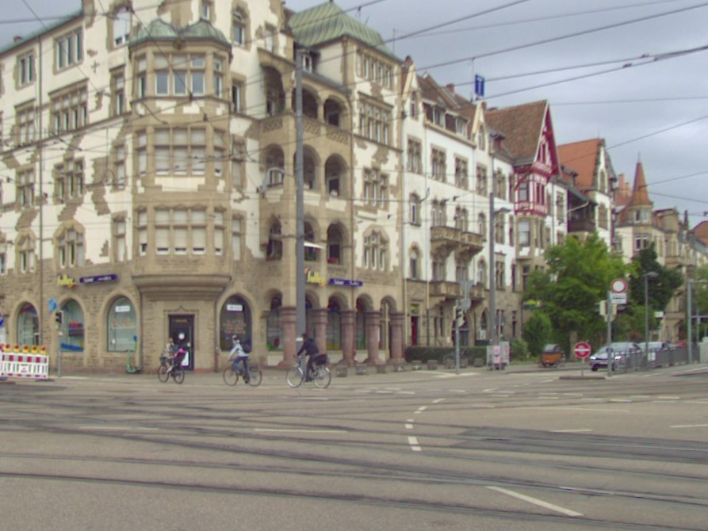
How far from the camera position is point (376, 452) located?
10.7 metres

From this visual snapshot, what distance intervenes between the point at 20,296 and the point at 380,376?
2131 centimetres

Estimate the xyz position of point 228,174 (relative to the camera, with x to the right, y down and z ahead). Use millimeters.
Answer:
(-6110, -4326, 38528)

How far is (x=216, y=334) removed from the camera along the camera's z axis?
37.1 meters

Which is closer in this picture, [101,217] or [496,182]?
[101,217]

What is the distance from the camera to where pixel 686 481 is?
28.6 feet

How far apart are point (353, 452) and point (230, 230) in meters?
28.8

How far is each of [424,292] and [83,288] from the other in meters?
23.7

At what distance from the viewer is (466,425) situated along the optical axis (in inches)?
569

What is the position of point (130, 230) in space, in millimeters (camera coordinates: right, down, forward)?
(-10914, -1739, 37791)

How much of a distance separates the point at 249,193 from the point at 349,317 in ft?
28.4

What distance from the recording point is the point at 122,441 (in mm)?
11794

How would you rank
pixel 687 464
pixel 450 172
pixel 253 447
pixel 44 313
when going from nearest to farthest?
pixel 687 464 → pixel 253 447 → pixel 44 313 → pixel 450 172

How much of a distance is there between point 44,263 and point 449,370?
74.7 ft

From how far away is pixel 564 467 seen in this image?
9.50 m

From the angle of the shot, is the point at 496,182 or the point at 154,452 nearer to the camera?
the point at 154,452

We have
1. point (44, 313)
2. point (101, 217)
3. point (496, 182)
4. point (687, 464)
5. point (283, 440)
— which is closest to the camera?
point (687, 464)

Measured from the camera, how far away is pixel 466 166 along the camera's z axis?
61.1 metres

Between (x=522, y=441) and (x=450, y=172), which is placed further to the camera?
(x=450, y=172)

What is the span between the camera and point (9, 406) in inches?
761

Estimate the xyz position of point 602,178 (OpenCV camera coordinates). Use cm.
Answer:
(2416, -823, 8469)

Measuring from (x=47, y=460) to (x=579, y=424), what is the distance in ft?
30.5

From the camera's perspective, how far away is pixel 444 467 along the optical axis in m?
9.37
